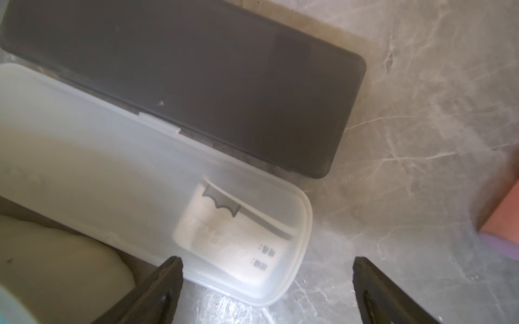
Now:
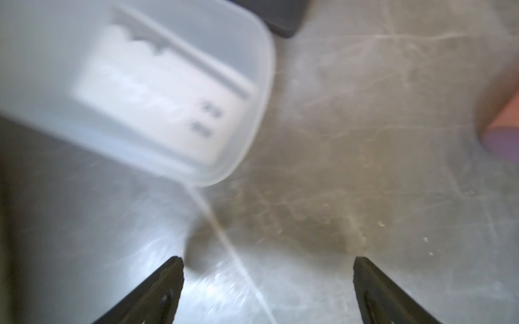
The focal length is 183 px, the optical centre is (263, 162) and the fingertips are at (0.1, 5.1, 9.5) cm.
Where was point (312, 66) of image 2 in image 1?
[335, 185]
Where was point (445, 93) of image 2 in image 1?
[443, 198]
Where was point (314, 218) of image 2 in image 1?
[343, 302]
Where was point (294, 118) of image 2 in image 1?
[323, 223]
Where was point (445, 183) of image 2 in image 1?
[452, 270]
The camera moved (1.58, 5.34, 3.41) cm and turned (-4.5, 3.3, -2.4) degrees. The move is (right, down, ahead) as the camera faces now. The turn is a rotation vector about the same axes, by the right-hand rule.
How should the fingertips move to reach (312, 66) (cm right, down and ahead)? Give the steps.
Same point in image 1: (335, 185)
Lens distortion: small
With the camera's turn undone = (335, 185) rotated by (4.5, -3.3, 2.4) degrees = (322, 173)
Shift in y = 173 - 66 = 107 px
Pixels from centre = 173 - 162 = 11 px
Depth = (focal length * move down - pixels from centre * move ahead) / shift = (183 * 5.34 - 11 * 3.41) / 107 = (977.22 - 37.51) / 107 = 939.71 / 107 = 8.8 cm
Right of the camera ≈ 2.3 cm
Down from the camera ≈ -4.3 cm
Offset = (right, down, depth) - fingertips = (2.3, -4.3, 8.8) - (0.1, 5.1, 9.5) = (2.2, -9.4, -0.7) cm
Between the fingers? no
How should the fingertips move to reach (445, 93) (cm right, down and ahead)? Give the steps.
Same point in image 1: (443, 198)
Lens distortion: small
With the camera's turn undone = (443, 198) rotated by (4.5, -3.3, 2.4) degrees = (420, 189)
Shift in y = 189 - 93 = 96 px
Pixels from centre = 189 - 162 = 27 px
Depth = (focal length * move down - pixels from centre * move ahead) / shift = (183 * 5.34 - 27 * 3.41) / 96 = (977.22 - 92.07) / 96 = 885.15 / 96 = 9.2 cm
Right of the camera ≈ 9.2 cm
Down from the camera ≈ -3.3 cm
Offset = (right, down, depth) - fingertips = (9.2, -3.3, 9.2) - (0.1, 5.1, 9.5) = (9.1, -8.4, -0.3) cm
Between the fingers? no
